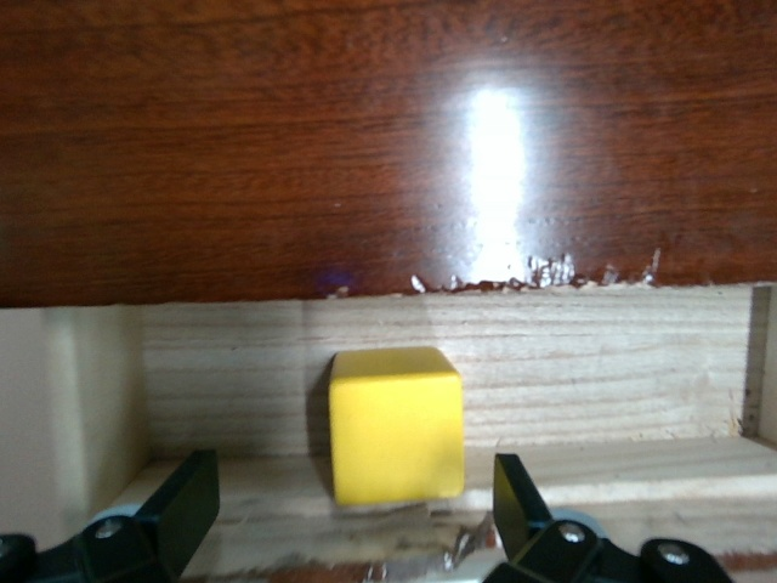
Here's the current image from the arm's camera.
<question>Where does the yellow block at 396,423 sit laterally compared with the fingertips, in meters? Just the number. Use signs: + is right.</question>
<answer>0.013</answer>
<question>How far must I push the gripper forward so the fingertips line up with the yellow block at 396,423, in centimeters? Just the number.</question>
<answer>1.0</answer>
